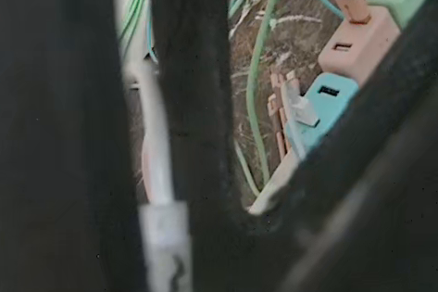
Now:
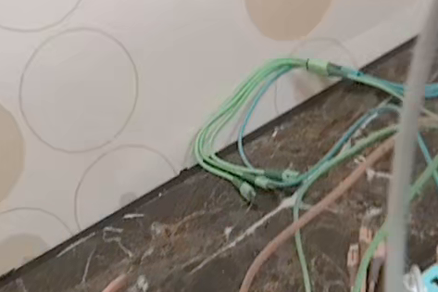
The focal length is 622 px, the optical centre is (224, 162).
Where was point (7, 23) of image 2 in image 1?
out of view
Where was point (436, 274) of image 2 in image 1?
[322, 84]
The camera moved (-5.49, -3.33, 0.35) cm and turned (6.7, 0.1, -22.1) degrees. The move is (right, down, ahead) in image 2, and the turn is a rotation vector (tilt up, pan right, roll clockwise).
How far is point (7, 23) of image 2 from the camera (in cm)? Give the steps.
In image 1: out of view, so can't triangulate
Depth by eye ≈ 48.7 cm
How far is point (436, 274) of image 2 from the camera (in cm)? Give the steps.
In image 1: (322, 84)
Lens distortion: small, but non-square pixels can throw off triangulation
Depth by eye ≈ 31.7 cm
